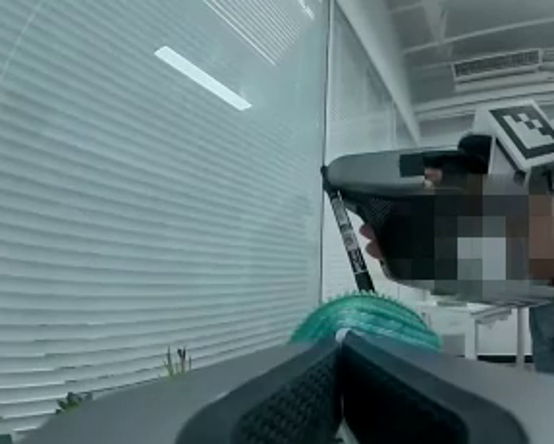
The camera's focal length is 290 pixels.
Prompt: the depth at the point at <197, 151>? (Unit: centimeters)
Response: 60.7 centimeters

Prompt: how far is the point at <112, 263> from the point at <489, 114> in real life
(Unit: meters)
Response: 0.542 meters

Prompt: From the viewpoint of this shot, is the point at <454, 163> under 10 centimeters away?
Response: No

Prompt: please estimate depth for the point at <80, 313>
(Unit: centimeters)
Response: 42.4 centimeters

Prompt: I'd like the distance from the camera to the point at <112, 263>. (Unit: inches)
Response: 18.5 inches

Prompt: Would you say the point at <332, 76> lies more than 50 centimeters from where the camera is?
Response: Yes

